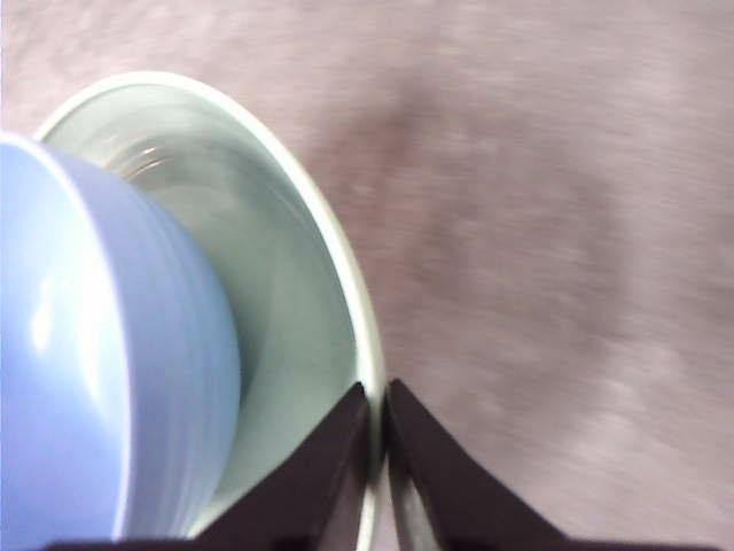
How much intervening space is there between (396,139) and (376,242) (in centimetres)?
5.7

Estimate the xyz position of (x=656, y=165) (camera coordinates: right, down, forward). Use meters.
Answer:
(0.112, -0.043, 0.208)

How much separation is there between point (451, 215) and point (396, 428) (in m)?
0.163

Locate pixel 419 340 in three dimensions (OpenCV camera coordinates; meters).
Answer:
(0.020, 0.031, 0.241)

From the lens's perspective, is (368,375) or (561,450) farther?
(561,450)

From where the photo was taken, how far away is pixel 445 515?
71 millimetres

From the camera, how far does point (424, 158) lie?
262 millimetres

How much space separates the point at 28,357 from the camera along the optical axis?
17.4cm

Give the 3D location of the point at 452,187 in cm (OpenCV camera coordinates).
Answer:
(3.7, -4.2, 25.1)

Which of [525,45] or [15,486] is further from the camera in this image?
[525,45]

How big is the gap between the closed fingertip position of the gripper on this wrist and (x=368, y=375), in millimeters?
14

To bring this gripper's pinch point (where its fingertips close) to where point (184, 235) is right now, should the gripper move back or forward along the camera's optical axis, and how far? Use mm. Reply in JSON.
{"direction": "forward", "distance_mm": 18}

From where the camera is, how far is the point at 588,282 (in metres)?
0.211

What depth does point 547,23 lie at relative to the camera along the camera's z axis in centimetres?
24.6

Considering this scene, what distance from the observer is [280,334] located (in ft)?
0.500

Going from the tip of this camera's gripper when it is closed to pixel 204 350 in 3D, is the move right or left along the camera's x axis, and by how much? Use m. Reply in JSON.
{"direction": "left", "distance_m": 0.043}

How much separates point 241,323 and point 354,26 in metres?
0.219

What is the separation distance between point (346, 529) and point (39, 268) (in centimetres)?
14.2

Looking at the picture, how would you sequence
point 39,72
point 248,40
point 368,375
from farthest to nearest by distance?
point 39,72 > point 248,40 > point 368,375

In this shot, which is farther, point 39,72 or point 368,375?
point 39,72

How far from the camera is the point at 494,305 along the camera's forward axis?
0.747ft

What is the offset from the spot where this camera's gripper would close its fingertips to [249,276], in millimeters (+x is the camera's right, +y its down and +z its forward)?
(-40, -29, 37)

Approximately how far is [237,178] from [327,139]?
0.145 meters

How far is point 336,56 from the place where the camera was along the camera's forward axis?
1.011 ft

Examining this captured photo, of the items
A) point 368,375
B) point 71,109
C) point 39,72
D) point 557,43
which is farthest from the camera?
point 39,72

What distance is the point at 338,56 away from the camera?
0.307m

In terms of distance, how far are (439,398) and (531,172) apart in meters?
0.110
